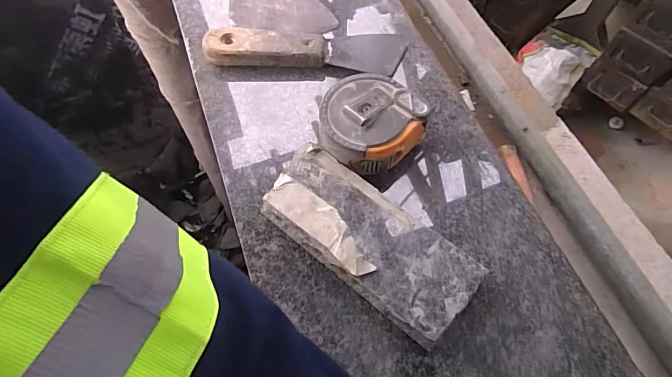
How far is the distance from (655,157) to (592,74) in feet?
1.59

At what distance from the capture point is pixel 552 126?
0.83 metres

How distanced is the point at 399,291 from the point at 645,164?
2.05 metres

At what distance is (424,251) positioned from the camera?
0.824 ft

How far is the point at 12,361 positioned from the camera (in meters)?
0.09

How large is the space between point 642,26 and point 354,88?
171.0cm

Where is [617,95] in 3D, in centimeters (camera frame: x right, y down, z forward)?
(116.1, -38.4, 166.9)

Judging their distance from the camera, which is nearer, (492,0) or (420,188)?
(420,188)

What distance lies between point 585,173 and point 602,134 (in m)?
1.32

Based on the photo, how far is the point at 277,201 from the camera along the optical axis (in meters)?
0.27

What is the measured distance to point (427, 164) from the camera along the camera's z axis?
303mm

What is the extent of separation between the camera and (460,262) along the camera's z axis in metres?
0.25

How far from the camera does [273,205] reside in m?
0.26

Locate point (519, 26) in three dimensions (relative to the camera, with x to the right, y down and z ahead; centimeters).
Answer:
(79.8, -70.9, 176.0)

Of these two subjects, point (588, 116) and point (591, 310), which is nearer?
point (591, 310)

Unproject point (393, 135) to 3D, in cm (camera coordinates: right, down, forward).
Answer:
(3.8, -3.6, 26.5)

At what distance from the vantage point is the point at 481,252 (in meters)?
0.27

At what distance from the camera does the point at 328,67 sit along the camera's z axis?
0.34 metres

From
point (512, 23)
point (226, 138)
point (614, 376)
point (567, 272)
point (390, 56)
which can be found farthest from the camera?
point (512, 23)

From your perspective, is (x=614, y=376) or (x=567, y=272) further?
(x=567, y=272)

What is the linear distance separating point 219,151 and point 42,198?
0.20 m

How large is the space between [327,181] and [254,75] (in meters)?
0.13

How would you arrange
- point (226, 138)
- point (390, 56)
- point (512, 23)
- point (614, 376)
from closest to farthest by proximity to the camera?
point (614, 376) < point (226, 138) < point (390, 56) < point (512, 23)
